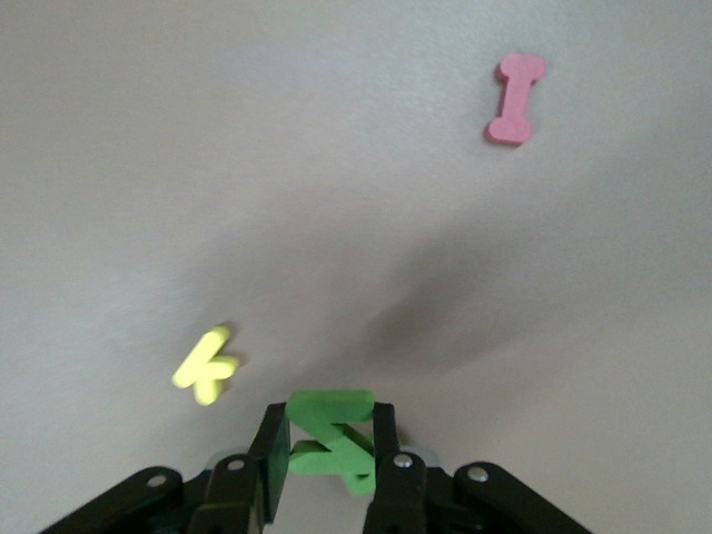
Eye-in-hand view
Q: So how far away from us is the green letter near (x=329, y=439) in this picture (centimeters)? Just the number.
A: 15.1
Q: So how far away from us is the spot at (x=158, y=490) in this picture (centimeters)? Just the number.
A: 10.3
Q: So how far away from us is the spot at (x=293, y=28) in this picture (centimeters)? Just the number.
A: 17.0
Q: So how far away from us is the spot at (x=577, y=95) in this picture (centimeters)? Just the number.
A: 16.8
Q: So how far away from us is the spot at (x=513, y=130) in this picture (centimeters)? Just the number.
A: 16.6
